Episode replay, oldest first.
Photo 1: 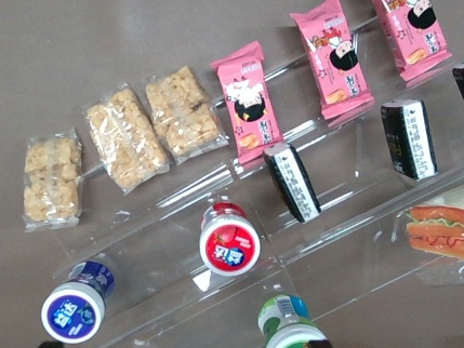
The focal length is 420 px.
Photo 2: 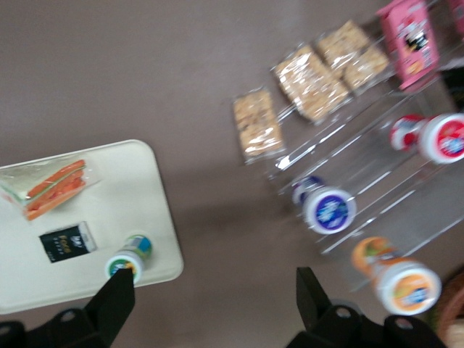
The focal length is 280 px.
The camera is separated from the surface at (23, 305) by 525 millimeters.
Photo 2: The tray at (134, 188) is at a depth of 485 millimeters.
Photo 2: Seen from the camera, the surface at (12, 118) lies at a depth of 455 millimeters.
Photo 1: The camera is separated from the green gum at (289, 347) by 324 millimeters.
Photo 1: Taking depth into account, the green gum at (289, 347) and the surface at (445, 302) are 363 millimeters apart.
